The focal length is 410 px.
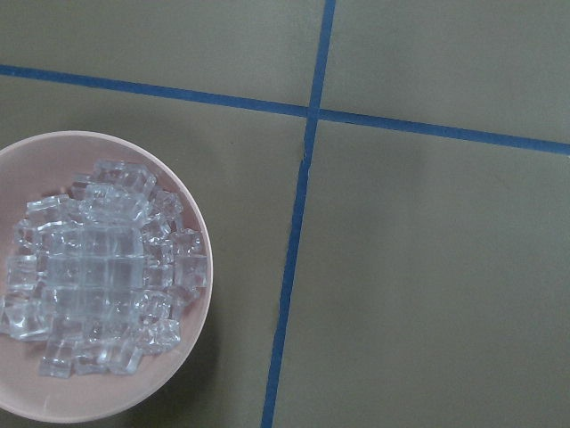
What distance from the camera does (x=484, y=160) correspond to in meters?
0.385

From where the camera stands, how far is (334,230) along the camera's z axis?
1.257 feet

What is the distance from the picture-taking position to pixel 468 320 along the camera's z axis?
37.7 centimetres

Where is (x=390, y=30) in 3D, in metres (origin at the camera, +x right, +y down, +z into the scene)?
(0.100, -0.174, 0.393)

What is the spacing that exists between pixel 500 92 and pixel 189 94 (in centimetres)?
29.5

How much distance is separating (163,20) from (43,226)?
22.2 centimetres

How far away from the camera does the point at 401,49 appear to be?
39.2 centimetres

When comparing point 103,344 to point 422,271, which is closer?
point 103,344

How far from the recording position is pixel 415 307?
0.378 meters

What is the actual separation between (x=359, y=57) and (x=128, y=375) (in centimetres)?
34.5

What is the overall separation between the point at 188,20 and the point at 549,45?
0.346 meters

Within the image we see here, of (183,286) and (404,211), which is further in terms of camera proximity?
(404,211)

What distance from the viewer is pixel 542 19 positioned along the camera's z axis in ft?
1.286

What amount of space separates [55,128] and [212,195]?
163 mm

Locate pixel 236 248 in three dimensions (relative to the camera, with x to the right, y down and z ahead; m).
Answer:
(-0.046, 0.033, 0.383)

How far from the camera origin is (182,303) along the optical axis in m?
0.330

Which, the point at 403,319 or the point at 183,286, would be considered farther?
the point at 403,319

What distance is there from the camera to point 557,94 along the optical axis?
1.272ft

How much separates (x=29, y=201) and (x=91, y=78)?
0.438 ft

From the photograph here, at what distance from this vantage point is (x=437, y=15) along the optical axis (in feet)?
1.290

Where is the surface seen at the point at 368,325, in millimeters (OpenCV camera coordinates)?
(75, 103, 378)
